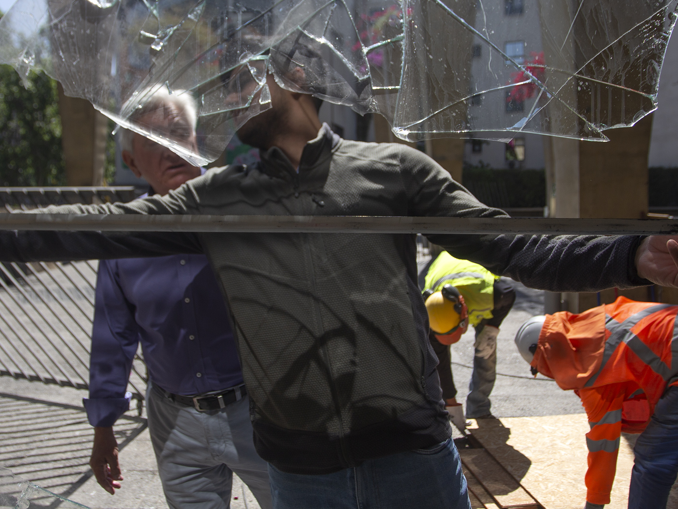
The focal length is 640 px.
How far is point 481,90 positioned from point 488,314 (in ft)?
9.12

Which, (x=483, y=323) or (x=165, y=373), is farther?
(x=483, y=323)

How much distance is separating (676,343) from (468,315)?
1.47 meters

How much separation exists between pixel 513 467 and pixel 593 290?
2.31 m

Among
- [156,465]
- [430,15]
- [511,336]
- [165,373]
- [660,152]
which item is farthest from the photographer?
[511,336]

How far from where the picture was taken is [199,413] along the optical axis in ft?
6.42

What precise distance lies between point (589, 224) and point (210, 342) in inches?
46.5

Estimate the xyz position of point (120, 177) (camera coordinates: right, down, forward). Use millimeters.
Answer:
(-9810, -3455, 28159)

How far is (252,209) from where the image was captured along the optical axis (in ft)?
4.85

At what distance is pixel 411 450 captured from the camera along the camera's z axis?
1387 millimetres

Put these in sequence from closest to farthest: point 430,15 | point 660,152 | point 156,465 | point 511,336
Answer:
point 430,15 → point 660,152 → point 156,465 → point 511,336

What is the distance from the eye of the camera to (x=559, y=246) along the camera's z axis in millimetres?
1394

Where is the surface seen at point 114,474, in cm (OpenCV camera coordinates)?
(-78, 76, 216)

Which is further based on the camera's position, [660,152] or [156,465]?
[156,465]

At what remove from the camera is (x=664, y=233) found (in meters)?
1.22

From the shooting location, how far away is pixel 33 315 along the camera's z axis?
6387mm

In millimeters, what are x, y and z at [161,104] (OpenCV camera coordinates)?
(-450, -379, 1596)

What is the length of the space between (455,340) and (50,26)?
2862mm

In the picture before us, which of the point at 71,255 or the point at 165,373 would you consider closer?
the point at 71,255

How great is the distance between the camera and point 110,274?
210 cm

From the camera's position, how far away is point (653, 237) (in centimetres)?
131

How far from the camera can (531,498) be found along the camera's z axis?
3090 mm

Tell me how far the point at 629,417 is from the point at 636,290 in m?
1.98
